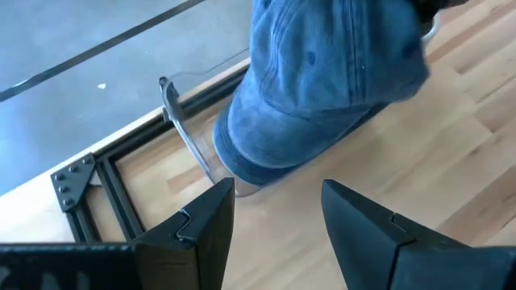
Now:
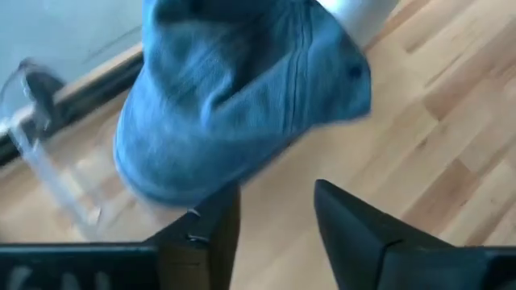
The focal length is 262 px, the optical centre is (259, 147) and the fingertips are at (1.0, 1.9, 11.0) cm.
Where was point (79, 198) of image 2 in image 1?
[193, 167]
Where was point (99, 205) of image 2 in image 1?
[208, 173]
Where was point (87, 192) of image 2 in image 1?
[201, 162]
